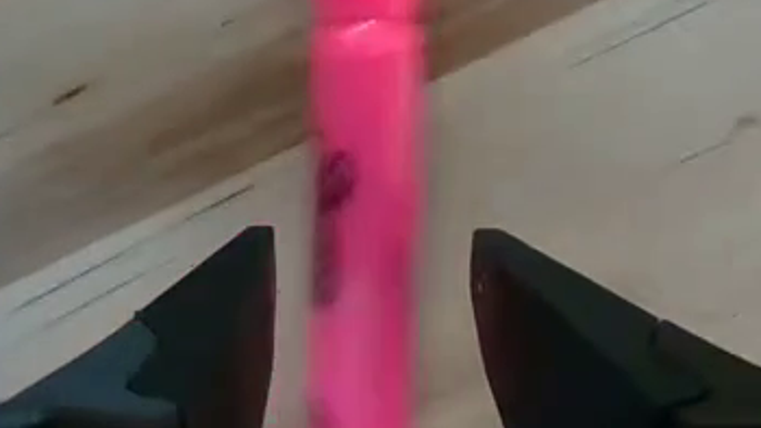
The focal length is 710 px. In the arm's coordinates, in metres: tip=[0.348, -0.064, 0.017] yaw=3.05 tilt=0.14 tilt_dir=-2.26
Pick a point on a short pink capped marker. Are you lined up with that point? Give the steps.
Short pink capped marker: pixel (359, 159)
Where the gripper would land: (385, 266)
Gap right in the picture ≈ -0.005 m
Gap up in the picture ≈ 0.019 m
Picture right, in the arm's axes = (cos(yaw), sin(yaw)) = (cos(3.05), sin(3.05)) = (-0.996, 0.091)
Picture up, in the arm's axes = (-sin(yaw), cos(yaw)) = (-0.091, -0.996)
Move = gap right · picture right + gap up · picture up = -0.005 · (-0.996, 0.091) + 0.019 · (-0.091, -0.996) = (0.003, -0.019) m
Target = tip + move = (0.348, -0.064) + (0.003, -0.019) = (0.351, -0.083) m
Length of the move = √(0.003² + (-0.019)²) = 0.019 m
Lined up (within 0.02 m)? 0.019 < 0.02, so yes
